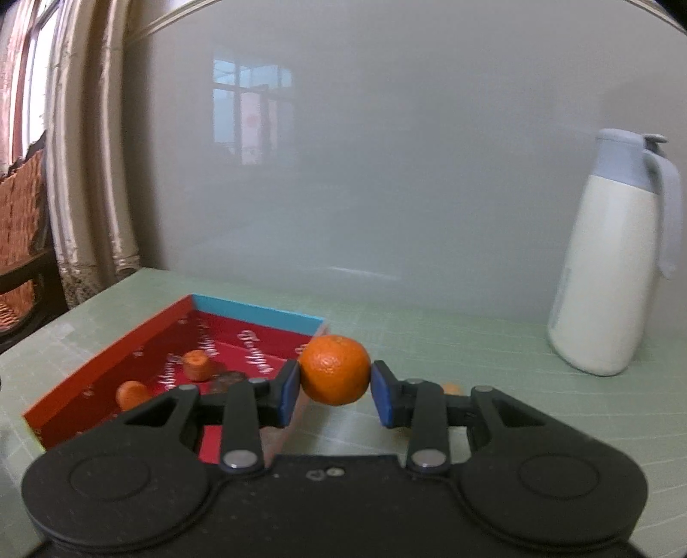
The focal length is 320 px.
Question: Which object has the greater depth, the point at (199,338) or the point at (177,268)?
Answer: The point at (177,268)

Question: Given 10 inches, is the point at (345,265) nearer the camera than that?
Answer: Nope

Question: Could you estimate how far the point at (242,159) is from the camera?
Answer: 18.2 inches

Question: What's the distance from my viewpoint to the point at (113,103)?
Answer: 17.1 inches

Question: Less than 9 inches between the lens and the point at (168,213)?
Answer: Nope

